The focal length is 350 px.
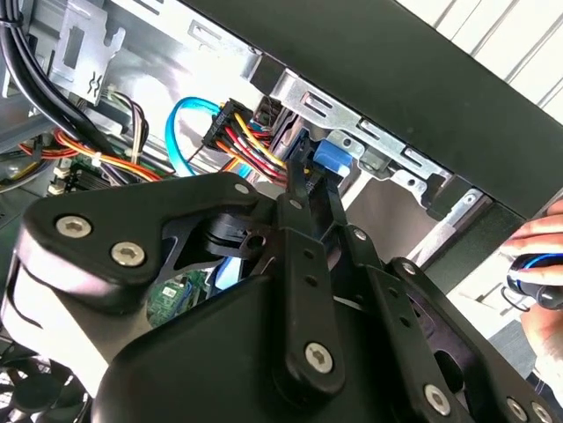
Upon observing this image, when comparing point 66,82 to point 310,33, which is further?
point 66,82

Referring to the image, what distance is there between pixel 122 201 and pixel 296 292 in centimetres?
4.7

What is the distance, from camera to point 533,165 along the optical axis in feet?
0.446

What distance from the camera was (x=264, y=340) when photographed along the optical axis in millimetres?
71

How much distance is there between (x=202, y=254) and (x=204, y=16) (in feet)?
0.263

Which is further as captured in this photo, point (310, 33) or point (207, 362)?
point (310, 33)

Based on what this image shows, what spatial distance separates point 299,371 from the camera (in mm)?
61

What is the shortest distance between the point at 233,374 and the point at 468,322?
0.251ft

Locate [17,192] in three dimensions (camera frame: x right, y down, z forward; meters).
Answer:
(-0.254, -0.016, 0.332)

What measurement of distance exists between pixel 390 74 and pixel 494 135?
0.048 meters

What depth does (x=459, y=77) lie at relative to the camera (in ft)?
0.400

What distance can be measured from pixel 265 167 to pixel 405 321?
0.101 m

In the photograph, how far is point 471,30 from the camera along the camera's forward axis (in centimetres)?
26.8

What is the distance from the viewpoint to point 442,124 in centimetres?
13.0

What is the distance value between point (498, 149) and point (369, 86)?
0.057 meters

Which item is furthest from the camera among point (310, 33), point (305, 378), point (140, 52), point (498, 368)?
point (140, 52)

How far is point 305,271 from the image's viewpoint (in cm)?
8.6

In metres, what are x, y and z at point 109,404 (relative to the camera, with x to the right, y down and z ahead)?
(-0.026, 0.029, 0.051)

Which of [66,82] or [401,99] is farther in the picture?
[66,82]

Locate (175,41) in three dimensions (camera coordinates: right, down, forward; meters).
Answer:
(-0.085, -0.135, 0.277)

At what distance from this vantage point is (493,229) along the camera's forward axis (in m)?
0.151

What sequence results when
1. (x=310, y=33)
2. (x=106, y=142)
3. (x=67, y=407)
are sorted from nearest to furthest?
(x=310, y=33)
(x=106, y=142)
(x=67, y=407)

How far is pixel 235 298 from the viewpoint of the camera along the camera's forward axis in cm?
7.8
